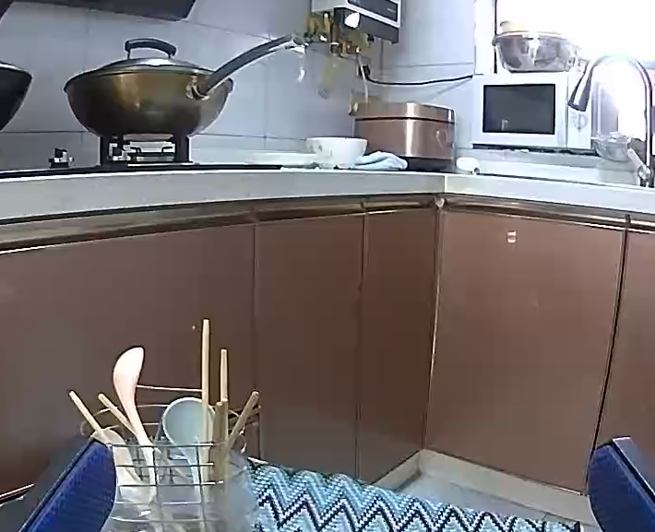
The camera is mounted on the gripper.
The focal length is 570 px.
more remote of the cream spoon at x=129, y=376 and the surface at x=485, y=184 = The surface at x=485, y=184.
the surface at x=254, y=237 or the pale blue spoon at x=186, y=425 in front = The pale blue spoon at x=186, y=425.
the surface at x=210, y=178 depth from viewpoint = 30.8 inches.
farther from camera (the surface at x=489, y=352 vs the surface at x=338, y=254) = The surface at x=489, y=352.
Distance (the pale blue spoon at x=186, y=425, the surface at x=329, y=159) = 45.4 inches.
